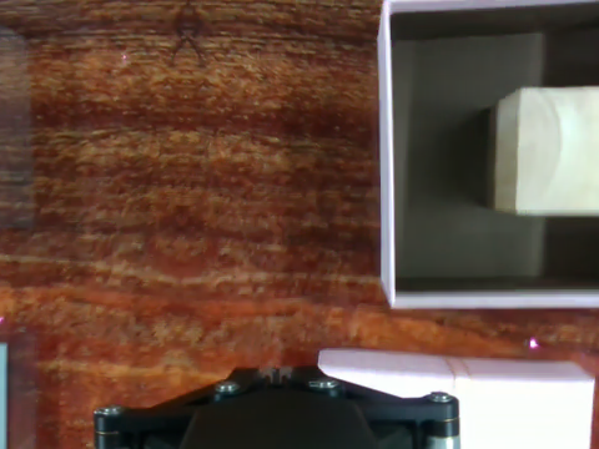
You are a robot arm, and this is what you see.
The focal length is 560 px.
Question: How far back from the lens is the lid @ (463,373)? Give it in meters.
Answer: 0.337

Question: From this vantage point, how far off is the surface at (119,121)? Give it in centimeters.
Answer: 34.6

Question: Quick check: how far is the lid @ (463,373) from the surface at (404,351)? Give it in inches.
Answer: 1.6

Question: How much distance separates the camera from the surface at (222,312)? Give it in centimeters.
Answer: 36.0

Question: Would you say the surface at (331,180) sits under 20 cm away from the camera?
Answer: nope

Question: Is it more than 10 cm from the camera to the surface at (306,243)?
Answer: yep

